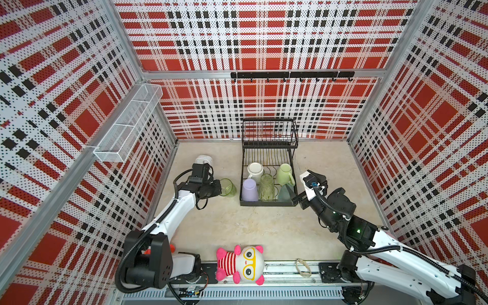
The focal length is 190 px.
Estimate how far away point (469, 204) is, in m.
0.583
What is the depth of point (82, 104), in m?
0.617
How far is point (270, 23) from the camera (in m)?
0.764
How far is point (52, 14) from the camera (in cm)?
52.8
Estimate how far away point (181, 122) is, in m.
1.177
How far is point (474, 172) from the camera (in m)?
0.567
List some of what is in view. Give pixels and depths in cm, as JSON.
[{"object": "pink striped plush doll", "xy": [247, 263], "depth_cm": 70.2}, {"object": "beige rubber band ring", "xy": [305, 274], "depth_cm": 73.1}]
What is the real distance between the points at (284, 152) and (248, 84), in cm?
44.3
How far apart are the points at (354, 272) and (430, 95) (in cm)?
69.5
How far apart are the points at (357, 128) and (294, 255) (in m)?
0.851
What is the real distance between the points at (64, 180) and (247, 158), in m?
0.764
